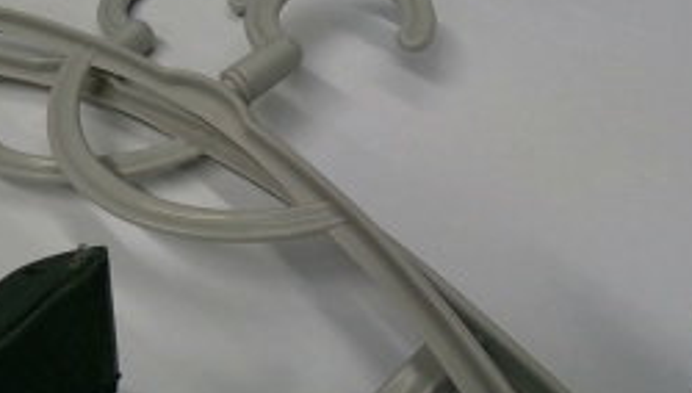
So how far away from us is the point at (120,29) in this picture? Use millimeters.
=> About 235 mm from the camera.
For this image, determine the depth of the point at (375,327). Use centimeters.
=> I'd estimate 15.6 cm.
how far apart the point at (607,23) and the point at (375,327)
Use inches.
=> They're about 6.2 in apart.
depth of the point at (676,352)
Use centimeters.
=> That's 14.7 cm.
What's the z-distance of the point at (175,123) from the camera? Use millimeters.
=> Looks like 198 mm.
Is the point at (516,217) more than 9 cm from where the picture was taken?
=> yes
